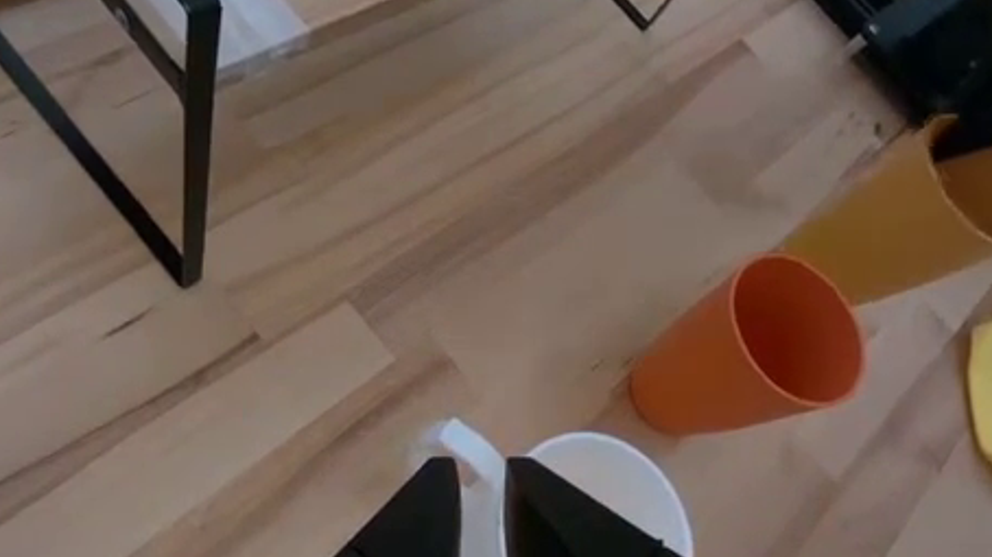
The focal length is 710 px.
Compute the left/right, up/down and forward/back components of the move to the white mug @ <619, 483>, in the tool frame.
Go 2.8 inches right, 3.5 inches down and 6.5 inches forward.
